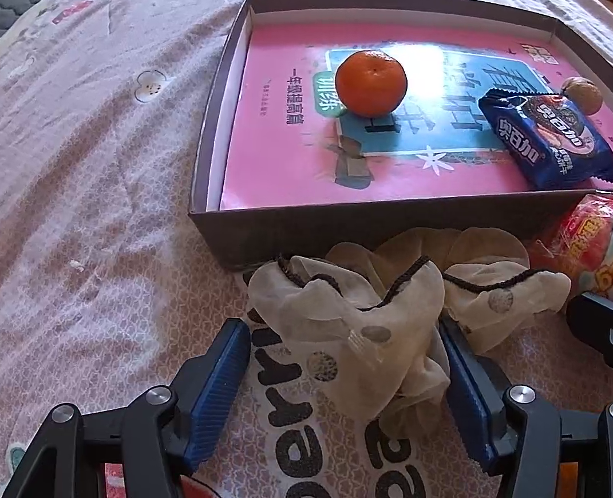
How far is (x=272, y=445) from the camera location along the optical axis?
104mm

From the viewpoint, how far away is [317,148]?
172 mm

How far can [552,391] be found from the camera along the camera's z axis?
0.335 ft

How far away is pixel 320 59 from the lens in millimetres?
219

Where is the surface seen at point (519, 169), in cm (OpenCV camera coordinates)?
(11.2, -4.2, 15.9)

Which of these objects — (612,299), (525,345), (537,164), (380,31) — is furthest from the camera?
(380,31)

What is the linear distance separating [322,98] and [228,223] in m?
0.113

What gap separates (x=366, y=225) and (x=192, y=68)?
183mm

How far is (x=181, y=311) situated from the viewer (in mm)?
132

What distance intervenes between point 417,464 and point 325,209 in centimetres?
9.2

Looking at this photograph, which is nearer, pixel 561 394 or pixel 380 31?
pixel 561 394

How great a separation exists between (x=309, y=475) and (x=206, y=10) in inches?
14.05

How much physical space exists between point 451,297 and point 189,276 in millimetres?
101

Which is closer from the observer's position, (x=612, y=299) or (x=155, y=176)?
(x=612, y=299)

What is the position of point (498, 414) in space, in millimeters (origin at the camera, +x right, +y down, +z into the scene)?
(43, 39, 66)

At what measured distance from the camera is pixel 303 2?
0.238 m

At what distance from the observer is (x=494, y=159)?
16.3 cm

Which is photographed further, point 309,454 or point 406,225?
point 406,225

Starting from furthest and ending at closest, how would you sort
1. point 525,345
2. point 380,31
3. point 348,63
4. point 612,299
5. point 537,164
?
point 380,31, point 348,63, point 537,164, point 525,345, point 612,299

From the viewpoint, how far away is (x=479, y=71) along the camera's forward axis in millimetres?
210

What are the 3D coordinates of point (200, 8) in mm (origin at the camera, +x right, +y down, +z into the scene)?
(-109, -227, 272)

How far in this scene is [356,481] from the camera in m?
0.096

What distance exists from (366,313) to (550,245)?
0.269 feet
